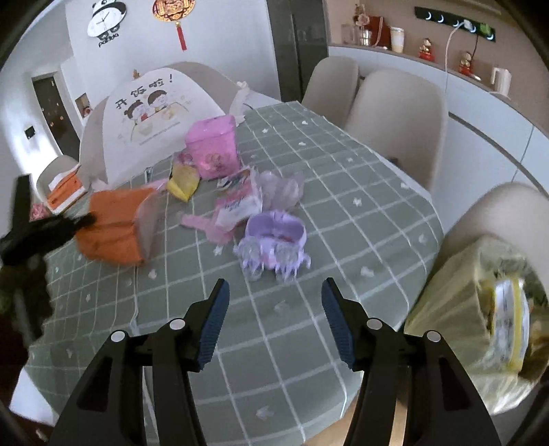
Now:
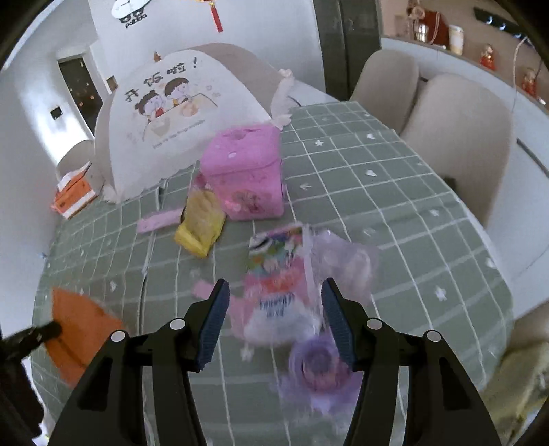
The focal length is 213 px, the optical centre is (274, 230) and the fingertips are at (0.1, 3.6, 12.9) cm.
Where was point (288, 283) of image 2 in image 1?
[242, 193]
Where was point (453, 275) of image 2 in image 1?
[367, 191]
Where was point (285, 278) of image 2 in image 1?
[240, 192]
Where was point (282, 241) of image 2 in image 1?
[237, 179]
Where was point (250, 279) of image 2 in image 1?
[218, 201]
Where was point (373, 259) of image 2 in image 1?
[300, 183]
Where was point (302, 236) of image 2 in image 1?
[250, 173]
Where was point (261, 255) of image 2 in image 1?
[225, 189]
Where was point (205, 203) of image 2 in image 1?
[185, 171]
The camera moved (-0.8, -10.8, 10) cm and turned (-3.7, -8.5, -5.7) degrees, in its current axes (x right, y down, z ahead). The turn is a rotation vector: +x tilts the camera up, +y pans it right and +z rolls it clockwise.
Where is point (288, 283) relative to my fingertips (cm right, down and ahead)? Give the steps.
Match in image 1: (242, 193)
Lens distortion: small
Without the rotation = (242, 193) rotated by (3.7, 8.5, 5.7) degrees = (278, 178)
Shift in y = 178 - 283 = -105 px
Pixels from centre = 178 - 230 = -52 px
Depth = (focal length · move down - pixels from centre · move ahead) / shift = (213 · (-10.8) - (-52) · 10) / (-105) = (-2300.4 - (-520)) / (-105) = -1780.4 / (-105) = 17.0 cm
Right of the camera = (x - centre x) · depth / focal length = (288 - 274) · 17.0 / 213 = 1.1 cm
Down from the camera = (y - centre y) · depth / focal length = (283 - 230) · 17.0 / 213 = 4.2 cm
From the fingertips = (right, down, depth) - fingertips = (1.1, 4.2, 17.0) - (0.1, 3.6, 12.9) = (1.0, 0.6, 4.1) cm
Would the fingertips close on that exact spot? no
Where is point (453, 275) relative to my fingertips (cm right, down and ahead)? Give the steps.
Match in image 1: (367, 191)
Lens distortion: too large to triangulate
Depth by eye ≈ 16.4 cm
Right of the camera ≈ 19.2 cm
Down from the camera ≈ 4.8 cm
From the fingertips = (right, down, depth) - fingertips = (19.2, 4.8, 16.4) - (0.1, 3.6, 12.9) = (19.1, 1.2, 3.5) cm
Would the fingertips close on that exact spot? no
